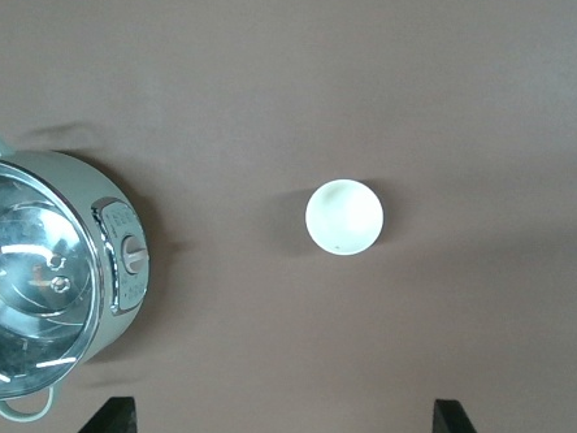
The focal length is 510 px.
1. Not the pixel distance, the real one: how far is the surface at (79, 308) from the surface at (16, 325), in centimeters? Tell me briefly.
The real-world distance between the surface at (79, 308) and the surface at (16, 325) is approximately 7 centimetres.
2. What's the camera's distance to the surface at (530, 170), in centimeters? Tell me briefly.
The surface at (530, 170) lies at roughly 56 centimetres from the camera.
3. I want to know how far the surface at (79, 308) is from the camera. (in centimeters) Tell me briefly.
The estimated depth of the surface at (79, 308) from the camera is 58 centimetres.
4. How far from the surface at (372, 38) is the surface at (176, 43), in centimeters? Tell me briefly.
The real-world distance between the surface at (176, 43) and the surface at (372, 38) is approximately 22 centimetres.
